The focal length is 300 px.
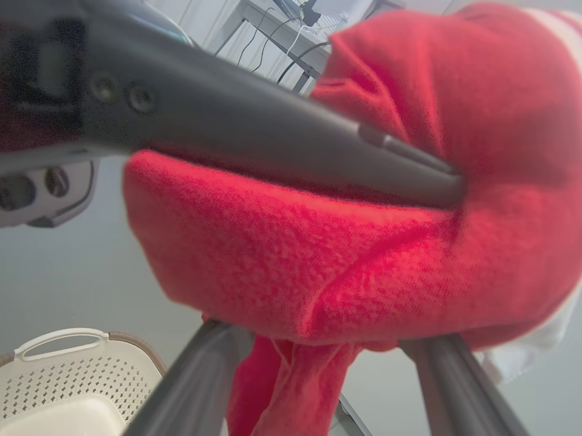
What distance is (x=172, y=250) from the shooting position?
2.80 inches

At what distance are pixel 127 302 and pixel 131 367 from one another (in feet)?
0.813

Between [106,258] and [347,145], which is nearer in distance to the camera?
[347,145]

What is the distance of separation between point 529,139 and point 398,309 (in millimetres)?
51

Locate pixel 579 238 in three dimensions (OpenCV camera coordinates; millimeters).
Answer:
(68, 5, 63)

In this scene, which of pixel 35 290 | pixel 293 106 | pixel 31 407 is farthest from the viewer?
pixel 35 290

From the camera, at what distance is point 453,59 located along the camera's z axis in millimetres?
69

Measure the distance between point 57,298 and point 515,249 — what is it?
75.9 cm

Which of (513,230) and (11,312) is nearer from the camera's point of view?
(513,230)

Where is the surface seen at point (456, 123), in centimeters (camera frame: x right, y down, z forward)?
(4.2, -2.4, 7.1)

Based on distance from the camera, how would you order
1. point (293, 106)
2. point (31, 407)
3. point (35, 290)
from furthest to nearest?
point (35, 290) → point (31, 407) → point (293, 106)

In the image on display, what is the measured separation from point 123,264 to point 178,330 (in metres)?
0.220

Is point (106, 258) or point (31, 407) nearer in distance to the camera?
point (31, 407)

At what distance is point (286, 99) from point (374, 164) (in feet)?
0.077

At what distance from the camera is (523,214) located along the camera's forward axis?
2.54 inches

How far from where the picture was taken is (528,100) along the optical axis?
0.208 feet

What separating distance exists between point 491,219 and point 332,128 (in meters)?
0.044

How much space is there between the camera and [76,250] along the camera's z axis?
72.2cm

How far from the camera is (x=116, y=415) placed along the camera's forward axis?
1.589 ft

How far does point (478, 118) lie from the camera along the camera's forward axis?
6.8 cm

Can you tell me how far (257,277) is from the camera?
0.069 m

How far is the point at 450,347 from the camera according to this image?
0.221 ft

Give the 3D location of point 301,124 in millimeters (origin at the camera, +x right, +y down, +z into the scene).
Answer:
(2, -19, 61)
